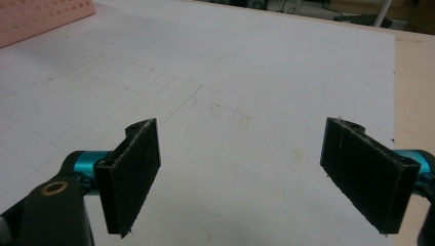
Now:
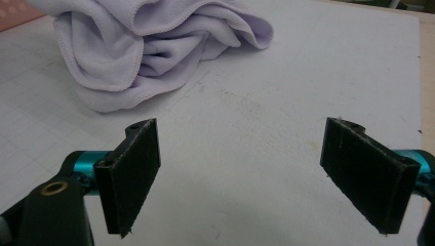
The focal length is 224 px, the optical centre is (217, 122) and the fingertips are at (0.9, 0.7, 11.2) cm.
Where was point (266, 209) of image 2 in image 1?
[253, 213]
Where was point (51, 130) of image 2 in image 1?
[52, 142]
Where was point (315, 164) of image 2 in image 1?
[298, 171]
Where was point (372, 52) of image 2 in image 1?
[353, 68]
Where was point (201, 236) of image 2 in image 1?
[194, 238]
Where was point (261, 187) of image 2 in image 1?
[249, 192]
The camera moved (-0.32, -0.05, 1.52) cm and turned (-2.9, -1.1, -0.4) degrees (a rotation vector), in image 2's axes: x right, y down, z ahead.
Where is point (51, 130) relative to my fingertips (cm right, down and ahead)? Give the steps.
Same point in image 1: (52, 142)
Lens distortion: small
Corrected for the turn = (52, 142) rotated by (2.9, 1.1, 0.4) degrees = (59, 129)
Parallax in x = 59 - 51 = 8 px, too small to triangulate
Depth by eye ≈ 19.7 cm
Right of the camera = (x - centre x) · depth / focal length = (51 - 217) · 19.7 / 224 = -14.6 cm
Down from the camera = (y - centre y) · depth / focal length = (130 - 122) · 19.7 / 224 = 0.7 cm
From the fingertips = (right, down, depth) - fingertips = (-14.6, 0.7, 19.7) - (0.9, 0.7, 11.2) = (-15.5, 0.0, 8.5) cm
Between the fingers? no
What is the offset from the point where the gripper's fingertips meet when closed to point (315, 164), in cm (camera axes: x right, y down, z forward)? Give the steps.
Same point in image 1: (298, 171)
Lens distortion: small
Corrected for the turn = (298, 171) rotated by (2.9, 1.1, 0.4) degrees = (302, 160)
Parallax in x = 302 - 315 = -13 px
Pixels from centre = 302 - 217 = 85 px
Depth = (focal length · move right - pixels from centre · move ahead) / parallax = (224 · (-0.32) - 85 · 1.52) / (-13) = (-71.68 - 129.2) / (-13) = -200.88 / (-13) = 15.5 cm
Right of the camera = (x - centre x) · depth / focal length = (315 - 217) · 15.5 / 224 = 6.8 cm
Down from the camera = (y - centre y) · depth / focal length = (164 - 122) · 15.5 / 224 = 2.9 cm
From the fingertips = (right, down, depth) - fingertips = (6.8, 2.9, 15.5) - (0.9, 0.7, 11.2) = (5.9, 2.2, 4.3) cm
Between the fingers? no
